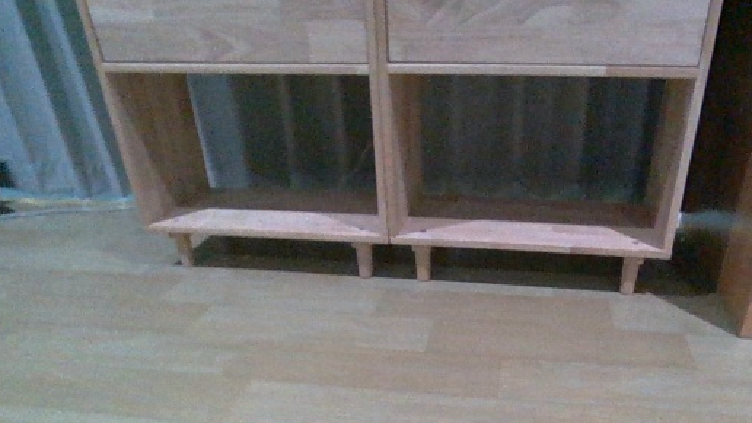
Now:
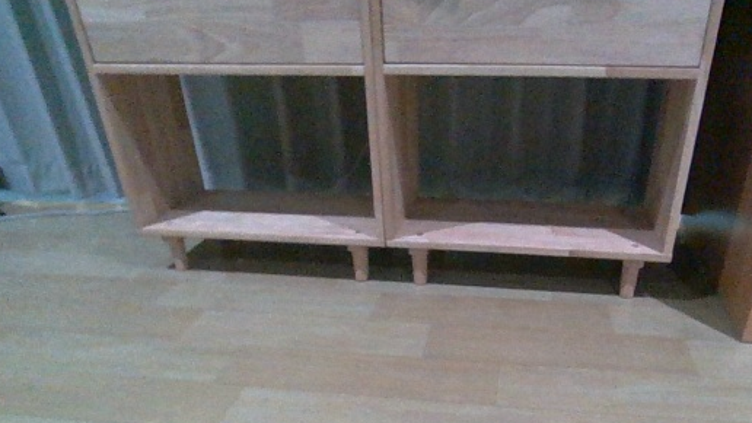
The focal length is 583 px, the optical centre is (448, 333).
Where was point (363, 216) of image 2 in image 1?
[367, 214]
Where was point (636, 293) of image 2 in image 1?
[636, 290]
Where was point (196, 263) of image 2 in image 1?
[201, 260]
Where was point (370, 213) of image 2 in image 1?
[374, 211]
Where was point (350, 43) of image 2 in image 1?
[354, 42]
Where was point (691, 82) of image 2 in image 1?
[690, 81]
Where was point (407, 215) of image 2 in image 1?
[410, 212]
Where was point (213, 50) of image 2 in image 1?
[220, 49]
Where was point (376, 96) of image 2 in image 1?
[380, 96]
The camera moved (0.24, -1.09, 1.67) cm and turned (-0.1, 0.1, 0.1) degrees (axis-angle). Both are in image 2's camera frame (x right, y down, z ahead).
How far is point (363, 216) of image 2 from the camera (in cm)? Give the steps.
Match in image 1: (367, 214)
Lens distortion: small
Without the rotation = (367, 214) rotated by (0.1, -0.1, -0.1) degrees = (366, 213)
Parallax in x = 366 − 363 = 3 px, too small to triangulate
Depth ≈ 140.1 cm
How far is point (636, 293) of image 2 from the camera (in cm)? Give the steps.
Match in image 1: (636, 290)
Lens distortion: small
Without the rotation = (636, 290) rotated by (0.1, -0.1, -0.1) degrees = (635, 289)
Parallax in y = 289 − 293 = -4 px, too small to triangulate
Depth ≈ 123.2 cm
